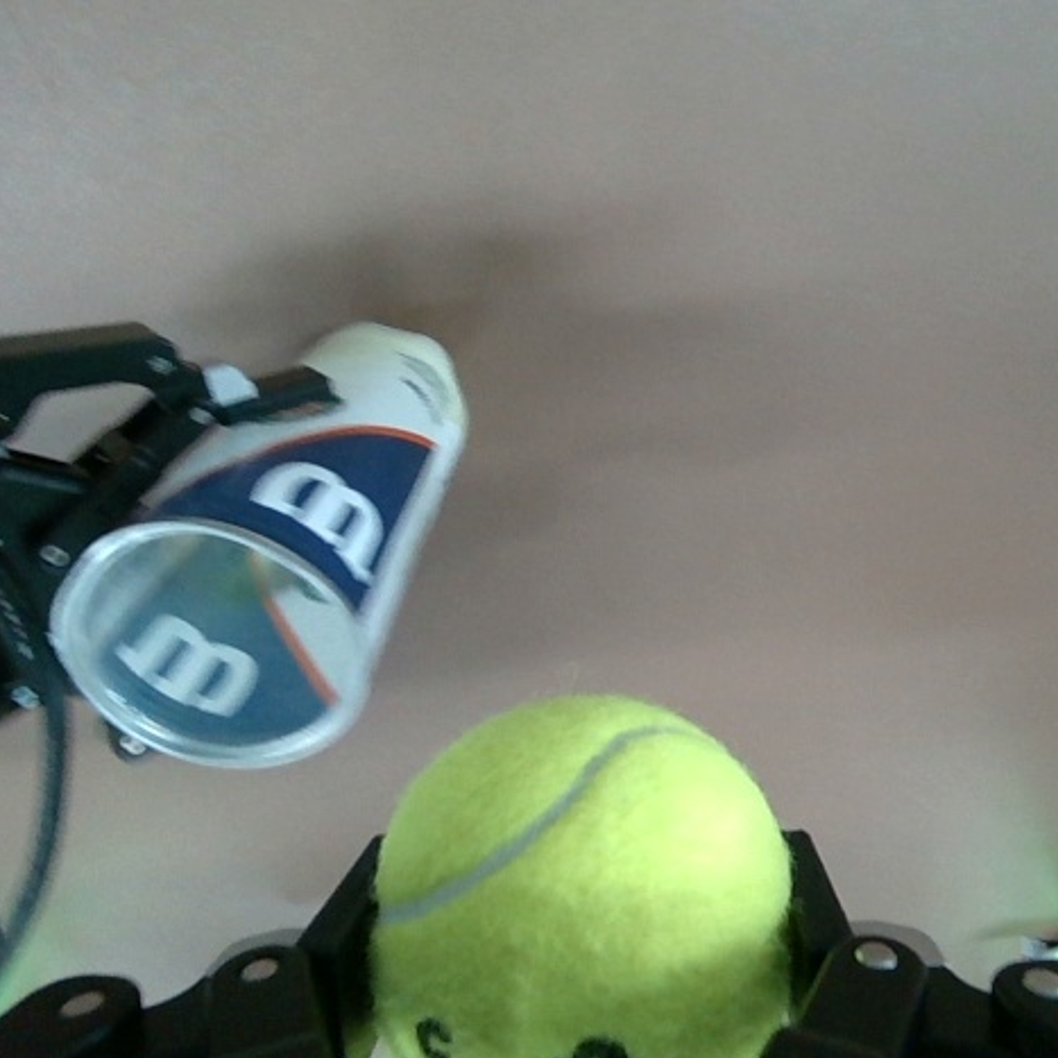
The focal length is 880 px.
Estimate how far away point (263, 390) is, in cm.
27.3
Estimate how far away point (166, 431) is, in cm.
25.4
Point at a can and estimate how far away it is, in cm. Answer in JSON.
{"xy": [218, 624], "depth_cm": 26.8}
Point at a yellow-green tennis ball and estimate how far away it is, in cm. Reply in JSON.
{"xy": [585, 862], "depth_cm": 11.0}
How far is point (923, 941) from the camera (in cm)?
61.5
